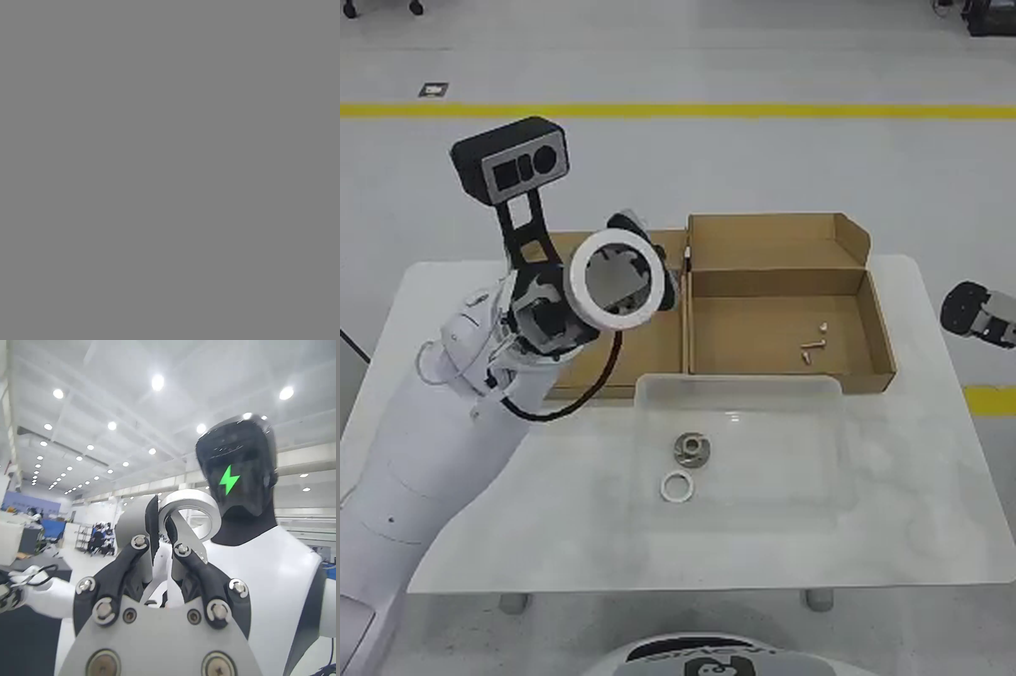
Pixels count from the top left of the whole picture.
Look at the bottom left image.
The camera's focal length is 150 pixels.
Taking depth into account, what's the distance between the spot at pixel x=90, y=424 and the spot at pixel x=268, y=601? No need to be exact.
Roughly 6.0 metres in a straight line.

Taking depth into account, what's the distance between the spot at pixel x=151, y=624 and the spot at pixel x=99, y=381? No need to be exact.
Roughly 4.9 metres in a straight line.

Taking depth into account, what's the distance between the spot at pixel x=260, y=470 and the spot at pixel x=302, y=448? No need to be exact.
Roughly 5.4 metres in a straight line.

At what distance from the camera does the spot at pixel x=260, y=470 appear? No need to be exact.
It's 0.3 metres away.

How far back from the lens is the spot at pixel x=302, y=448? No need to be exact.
4.1 metres or so.

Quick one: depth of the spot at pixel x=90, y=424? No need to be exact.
4.7 metres from the camera.

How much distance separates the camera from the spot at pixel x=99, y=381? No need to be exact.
Approximately 3.5 metres.

